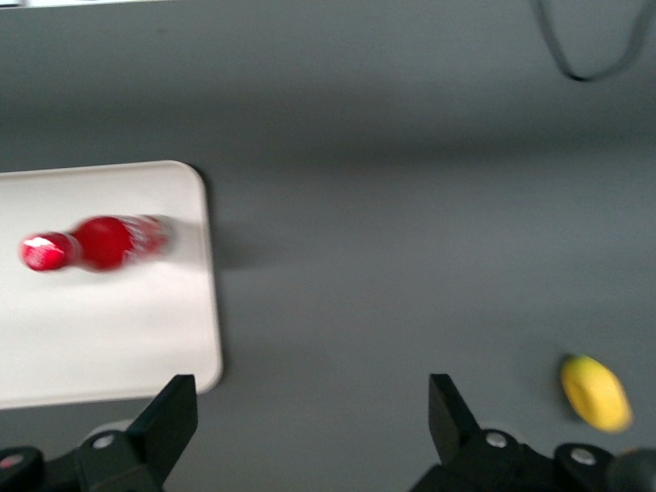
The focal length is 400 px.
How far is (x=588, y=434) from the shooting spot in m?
0.48

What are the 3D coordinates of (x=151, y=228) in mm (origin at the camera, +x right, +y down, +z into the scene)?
(-176, -18, 383)

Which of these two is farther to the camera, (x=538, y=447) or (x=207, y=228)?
(x=538, y=447)

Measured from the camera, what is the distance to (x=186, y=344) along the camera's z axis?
1.490ft

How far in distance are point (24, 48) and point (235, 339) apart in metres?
0.39

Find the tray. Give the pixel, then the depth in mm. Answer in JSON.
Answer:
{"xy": [114, 329], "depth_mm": 449}

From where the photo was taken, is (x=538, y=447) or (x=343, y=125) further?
(x=538, y=447)

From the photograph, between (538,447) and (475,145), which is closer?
(475,145)

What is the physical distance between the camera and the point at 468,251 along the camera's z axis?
0.46 metres

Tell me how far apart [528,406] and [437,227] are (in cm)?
24.9

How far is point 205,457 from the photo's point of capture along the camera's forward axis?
466 millimetres

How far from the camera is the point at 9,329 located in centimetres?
44.4

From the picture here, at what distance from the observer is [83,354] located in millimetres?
450

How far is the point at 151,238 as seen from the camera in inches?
14.79

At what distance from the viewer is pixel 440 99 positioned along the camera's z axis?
44.8cm

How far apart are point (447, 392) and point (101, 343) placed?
0.45 metres

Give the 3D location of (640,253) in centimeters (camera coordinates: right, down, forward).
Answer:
(37.1, 0.9, 47.1)

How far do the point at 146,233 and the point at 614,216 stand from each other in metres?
0.52
